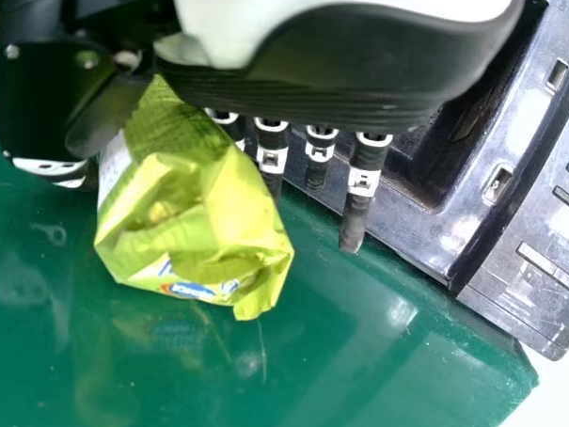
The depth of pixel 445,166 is 22.9 centimeters.
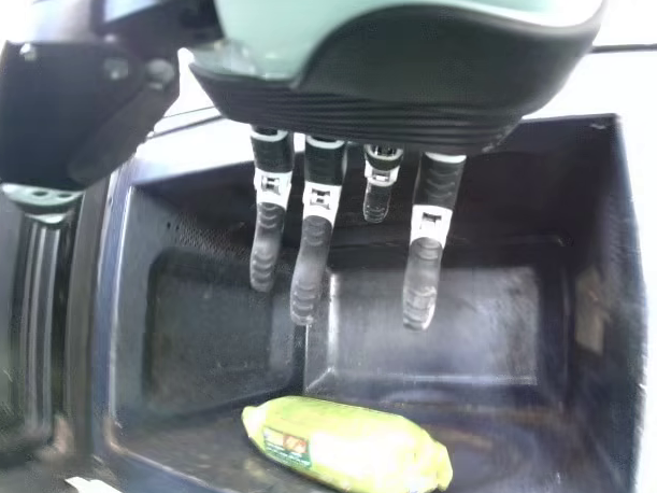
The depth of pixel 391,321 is 44.6 centimeters.
